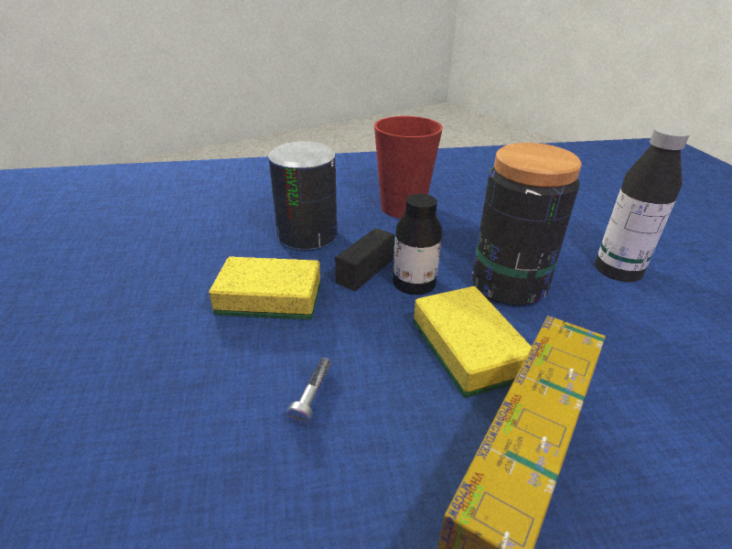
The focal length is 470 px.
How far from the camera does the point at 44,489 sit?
0.311 meters

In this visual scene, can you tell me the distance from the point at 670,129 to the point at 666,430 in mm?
281

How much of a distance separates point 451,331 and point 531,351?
0.343 ft

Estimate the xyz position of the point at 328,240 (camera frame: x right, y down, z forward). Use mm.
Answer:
(-44, -41, 563)

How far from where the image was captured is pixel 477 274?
487mm

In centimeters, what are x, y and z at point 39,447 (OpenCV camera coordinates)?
(-23.4, 12.4, 33.7)

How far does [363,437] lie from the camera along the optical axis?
34.8 cm

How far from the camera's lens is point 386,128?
24.40 inches

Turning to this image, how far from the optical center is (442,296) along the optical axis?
441 mm

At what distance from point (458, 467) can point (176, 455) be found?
200 mm

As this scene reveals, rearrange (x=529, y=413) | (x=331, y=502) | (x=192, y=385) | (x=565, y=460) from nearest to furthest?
1. (x=529, y=413)
2. (x=331, y=502)
3. (x=565, y=460)
4. (x=192, y=385)

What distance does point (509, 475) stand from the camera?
0.230m

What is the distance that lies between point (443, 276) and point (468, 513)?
12.82 inches

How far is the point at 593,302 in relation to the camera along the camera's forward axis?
48.5 centimetres

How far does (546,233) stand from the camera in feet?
1.394

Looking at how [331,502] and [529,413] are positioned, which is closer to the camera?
[529,413]

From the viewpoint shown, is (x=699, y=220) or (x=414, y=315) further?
(x=699, y=220)
